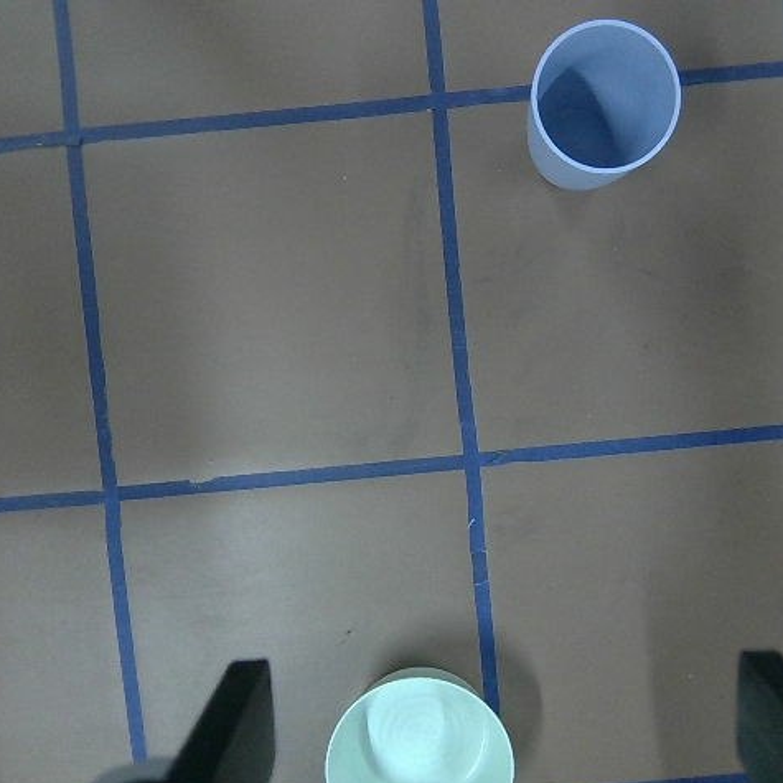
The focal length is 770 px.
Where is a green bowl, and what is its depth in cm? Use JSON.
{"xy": [421, 740], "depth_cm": 52.5}
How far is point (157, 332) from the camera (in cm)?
51.0
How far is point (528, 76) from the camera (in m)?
0.50
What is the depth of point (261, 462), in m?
0.52
